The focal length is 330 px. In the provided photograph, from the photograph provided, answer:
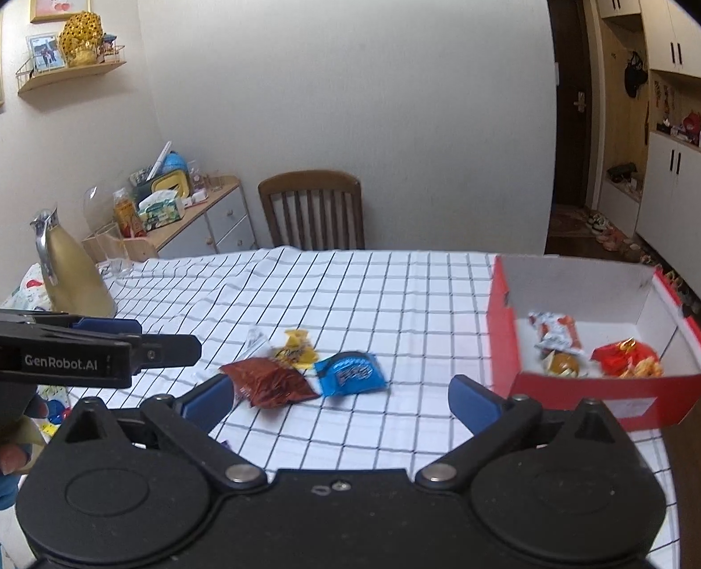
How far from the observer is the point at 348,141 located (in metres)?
1.157

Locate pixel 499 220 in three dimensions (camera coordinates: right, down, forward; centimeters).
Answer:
(60.2, -26.4, 122.9)

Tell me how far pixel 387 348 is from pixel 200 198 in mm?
993

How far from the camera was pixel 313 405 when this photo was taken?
37.3cm

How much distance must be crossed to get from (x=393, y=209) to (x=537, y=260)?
929 millimetres

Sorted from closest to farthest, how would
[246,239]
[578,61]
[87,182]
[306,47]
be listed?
1. [87,182]
2. [306,47]
3. [246,239]
4. [578,61]

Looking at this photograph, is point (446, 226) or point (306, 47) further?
point (446, 226)

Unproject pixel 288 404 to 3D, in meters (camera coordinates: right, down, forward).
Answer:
(-0.075, 0.145, 0.377)

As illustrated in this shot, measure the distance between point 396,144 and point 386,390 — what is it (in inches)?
39.41

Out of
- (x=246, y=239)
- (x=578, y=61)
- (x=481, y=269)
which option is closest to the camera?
(x=481, y=269)

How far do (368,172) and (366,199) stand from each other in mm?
110

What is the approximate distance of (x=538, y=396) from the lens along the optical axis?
0.827 ft

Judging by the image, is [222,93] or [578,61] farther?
[578,61]

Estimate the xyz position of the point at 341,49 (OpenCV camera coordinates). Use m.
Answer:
(-0.027, -0.836, 0.963)

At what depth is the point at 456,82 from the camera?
3.185 ft

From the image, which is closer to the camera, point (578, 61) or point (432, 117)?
point (432, 117)

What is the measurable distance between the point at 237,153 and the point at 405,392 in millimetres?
1203

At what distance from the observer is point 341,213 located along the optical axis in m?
1.253

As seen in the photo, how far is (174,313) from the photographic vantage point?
0.572m

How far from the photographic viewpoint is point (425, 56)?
3.077 ft

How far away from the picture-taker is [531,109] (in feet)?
3.153

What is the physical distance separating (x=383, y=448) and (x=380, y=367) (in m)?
0.115

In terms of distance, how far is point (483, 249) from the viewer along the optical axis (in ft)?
4.314
